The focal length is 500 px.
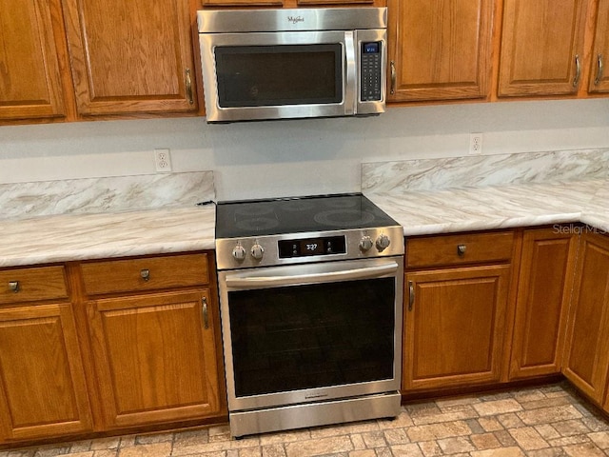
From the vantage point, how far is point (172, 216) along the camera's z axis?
2.18m

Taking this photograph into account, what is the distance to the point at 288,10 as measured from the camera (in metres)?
1.83

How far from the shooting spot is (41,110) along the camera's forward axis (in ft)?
6.23

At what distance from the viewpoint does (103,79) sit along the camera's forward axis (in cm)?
189

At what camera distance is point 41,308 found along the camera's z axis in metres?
1.82

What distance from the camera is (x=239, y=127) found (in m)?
2.32

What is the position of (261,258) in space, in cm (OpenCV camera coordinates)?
(-16, 11, 185)

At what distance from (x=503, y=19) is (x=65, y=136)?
1946 mm

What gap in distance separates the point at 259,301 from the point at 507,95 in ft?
4.55

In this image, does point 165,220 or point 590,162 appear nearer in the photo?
point 165,220

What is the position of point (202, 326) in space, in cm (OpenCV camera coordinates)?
(-40, 38, 194)

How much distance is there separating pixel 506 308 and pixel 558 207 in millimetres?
482

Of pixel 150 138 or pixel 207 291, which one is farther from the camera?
pixel 150 138

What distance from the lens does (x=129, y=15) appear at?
1.84 m

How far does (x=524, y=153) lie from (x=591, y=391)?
117cm

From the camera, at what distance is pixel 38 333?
1.85 m

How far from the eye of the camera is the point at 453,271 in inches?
80.1

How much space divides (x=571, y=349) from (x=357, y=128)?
54.6 inches

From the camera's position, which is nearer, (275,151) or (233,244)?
(233,244)

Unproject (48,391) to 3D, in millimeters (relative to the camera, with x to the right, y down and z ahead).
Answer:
(-990, 630, 1926)

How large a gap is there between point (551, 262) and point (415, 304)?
23.7 inches
